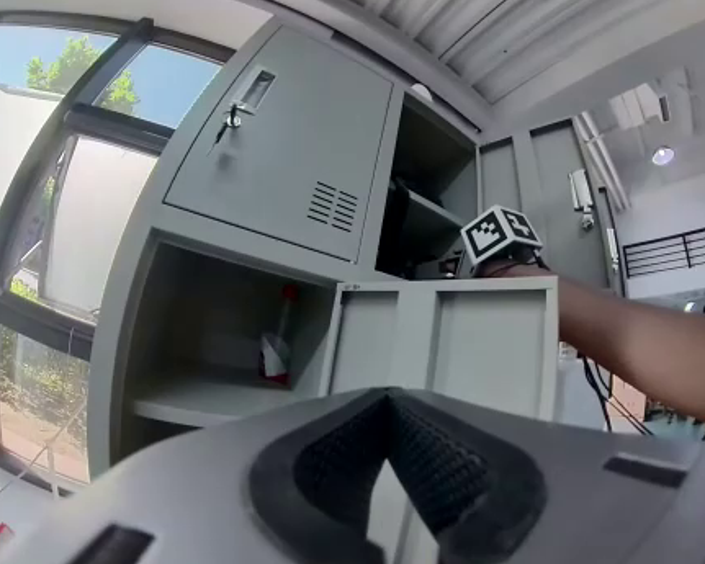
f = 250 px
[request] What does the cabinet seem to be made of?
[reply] It seems to be made of painted metal.
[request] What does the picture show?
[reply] A gripper faces a grey locker cabinet with some doors open, next to a window, while a person's arm with a black-and-white patterned cube at the wrist reaches in from the right.
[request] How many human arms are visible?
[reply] Just one.
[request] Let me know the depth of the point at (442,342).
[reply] around 225 millimeters
